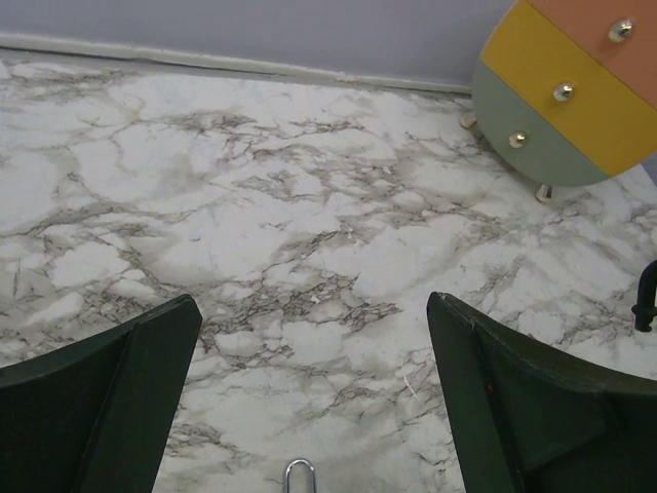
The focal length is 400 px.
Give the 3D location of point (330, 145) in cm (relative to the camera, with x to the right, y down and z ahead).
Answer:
(-0.3, -13.1, 49.7)

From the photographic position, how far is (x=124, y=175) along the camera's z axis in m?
0.395

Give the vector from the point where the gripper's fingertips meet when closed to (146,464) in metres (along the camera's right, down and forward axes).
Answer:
(-0.042, 0.038, -0.043)

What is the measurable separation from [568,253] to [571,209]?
8.6 centimetres

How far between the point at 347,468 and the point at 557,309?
0.316 m

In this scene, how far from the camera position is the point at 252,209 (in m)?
0.419

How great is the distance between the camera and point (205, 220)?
0.397 meters

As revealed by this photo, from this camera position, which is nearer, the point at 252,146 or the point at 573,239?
the point at 252,146

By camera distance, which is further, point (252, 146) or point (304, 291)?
point (252, 146)

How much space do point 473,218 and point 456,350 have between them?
0.422 metres

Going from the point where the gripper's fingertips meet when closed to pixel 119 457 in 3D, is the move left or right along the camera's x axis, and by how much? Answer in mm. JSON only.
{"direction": "left", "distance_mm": 42}

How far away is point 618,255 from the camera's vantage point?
559mm

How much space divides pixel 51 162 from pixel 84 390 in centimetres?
38.6

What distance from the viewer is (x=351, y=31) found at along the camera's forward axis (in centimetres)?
52.8

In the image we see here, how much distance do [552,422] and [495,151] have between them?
0.587m

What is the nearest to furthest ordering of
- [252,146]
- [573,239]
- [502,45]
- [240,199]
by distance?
[240,199], [252,146], [502,45], [573,239]

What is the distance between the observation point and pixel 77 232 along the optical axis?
354 mm

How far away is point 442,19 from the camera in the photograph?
0.542 meters

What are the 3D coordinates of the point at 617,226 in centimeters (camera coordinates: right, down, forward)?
(42.3, -3.8, 59.0)

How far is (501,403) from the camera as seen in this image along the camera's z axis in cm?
8.8

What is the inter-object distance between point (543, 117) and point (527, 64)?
0.067 metres

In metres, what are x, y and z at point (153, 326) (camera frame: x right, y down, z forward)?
(-0.049, 0.020, 0.111)

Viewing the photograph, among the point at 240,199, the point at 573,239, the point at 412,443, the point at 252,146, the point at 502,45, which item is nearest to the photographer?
the point at 412,443

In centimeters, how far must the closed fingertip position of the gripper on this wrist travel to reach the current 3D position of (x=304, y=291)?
24.4

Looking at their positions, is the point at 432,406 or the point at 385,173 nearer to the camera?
the point at 432,406

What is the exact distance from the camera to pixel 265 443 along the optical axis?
1.040 feet

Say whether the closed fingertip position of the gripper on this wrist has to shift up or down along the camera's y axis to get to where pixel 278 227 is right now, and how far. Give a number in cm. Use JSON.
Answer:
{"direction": "up", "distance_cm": 4.4}
